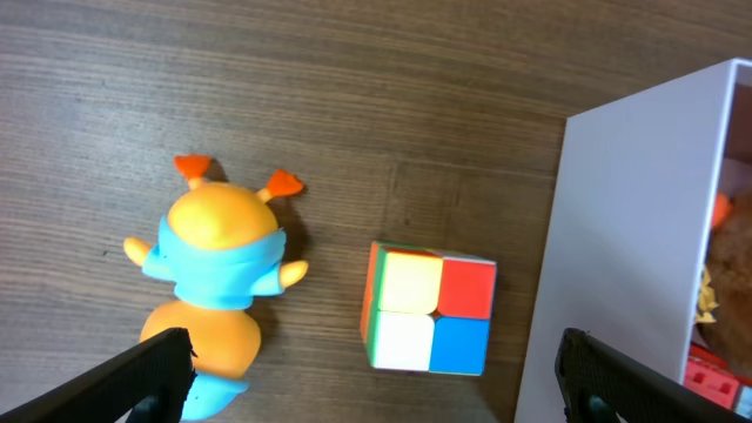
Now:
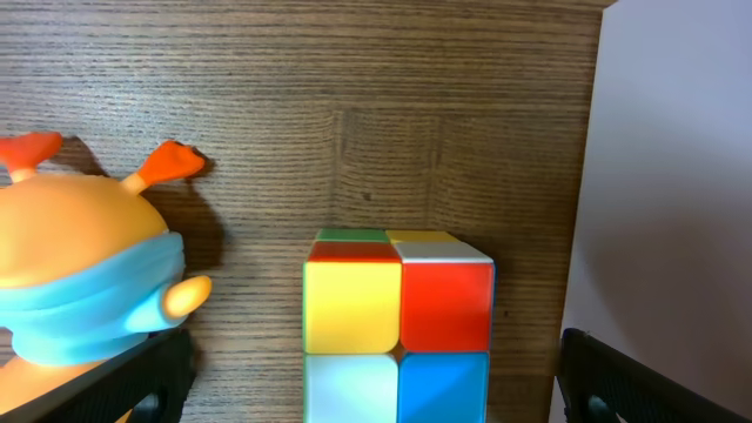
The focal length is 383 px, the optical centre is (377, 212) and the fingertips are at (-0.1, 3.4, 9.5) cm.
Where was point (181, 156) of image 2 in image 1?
[289, 181]
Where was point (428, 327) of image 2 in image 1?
[455, 300]
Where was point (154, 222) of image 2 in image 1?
[274, 222]
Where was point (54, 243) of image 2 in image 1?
[234, 225]
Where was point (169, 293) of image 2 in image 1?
[282, 269]
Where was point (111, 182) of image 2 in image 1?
[251, 192]
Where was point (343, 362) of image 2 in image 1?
[402, 317]
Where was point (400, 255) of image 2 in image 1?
[439, 255]
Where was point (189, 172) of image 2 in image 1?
[294, 192]
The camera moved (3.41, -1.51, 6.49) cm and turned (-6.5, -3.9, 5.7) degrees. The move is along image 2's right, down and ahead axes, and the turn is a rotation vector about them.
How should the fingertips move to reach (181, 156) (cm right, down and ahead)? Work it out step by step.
In image 1: (289, 181)
Lens distortion: small
Without the rotation = (289, 181) rotated by (6.5, 3.9, -5.7) degrees = (310, 145)
Parallax in x = 310 - 181 = 129 px
Pixels from centre = 310 - 377 = -67 px
Depth = (focal length * move right - pixels from centre * move ahead) / parallax = (383 * 3.41 - (-67) * 6.49) / 129 = (1306.03 - (-434.83)) / 129 = 1740.86 / 129 = 13.5 cm
Right of the camera = (x - centre x) * depth / focal length = (181 - 377) * 13.5 / 383 = -6.9 cm
Down from the camera = (y - centre y) * depth / focal length = (156 - 212) * 13.5 / 383 = -2.0 cm
Offset = (right, down, depth) - fingertips = (-6.9, -2.0, 13.5) - (-0.1, 3.4, 9.5) = (-6.8, -5.4, 4.0) cm
Would the fingertips close on that exact spot? no
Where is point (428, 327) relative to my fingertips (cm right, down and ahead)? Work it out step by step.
In image 1: (455, 300)
Lens distortion: small
Without the rotation = (455, 300) rotated by (6.5, 3.9, -5.7) degrees = (487, 247)
Parallax in y = 247 - 327 = -80 px
Pixels from centre = 247 - 212 = 35 px
Depth = (focal length * move down - pixels from centre * move ahead) / parallax = (383 * (-1.51) - 35 * 6.49) / (-80) = (-578.33 - 227.15) / (-80) = -805.48 / (-80) = 10.1 cm
Right of the camera = (x - centre x) * depth / focal length = (428 - 377) * 10.1 / 383 = 1.3 cm
Down from the camera = (y - centre y) * depth / focal length = (327 - 212) * 10.1 / 383 = 3.0 cm
Offset = (right, down, depth) - fingertips = (1.3, 3.0, 10.1) - (-0.1, 3.4, 9.5) = (1.4, -0.4, 0.6) cm
Would the fingertips close on that exact spot? maybe
